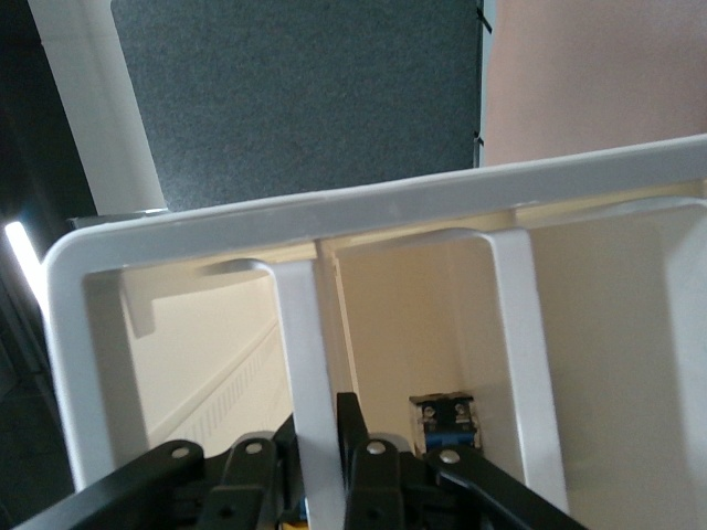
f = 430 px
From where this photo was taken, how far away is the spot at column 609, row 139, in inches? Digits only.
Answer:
12.6
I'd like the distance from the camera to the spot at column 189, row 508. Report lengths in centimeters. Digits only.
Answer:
10.3
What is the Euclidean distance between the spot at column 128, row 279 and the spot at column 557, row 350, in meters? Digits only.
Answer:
0.236
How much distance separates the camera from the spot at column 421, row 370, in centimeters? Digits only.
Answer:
24.5
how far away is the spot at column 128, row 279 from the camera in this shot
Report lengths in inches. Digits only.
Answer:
5.5
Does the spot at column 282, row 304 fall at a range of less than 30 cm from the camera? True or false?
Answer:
true
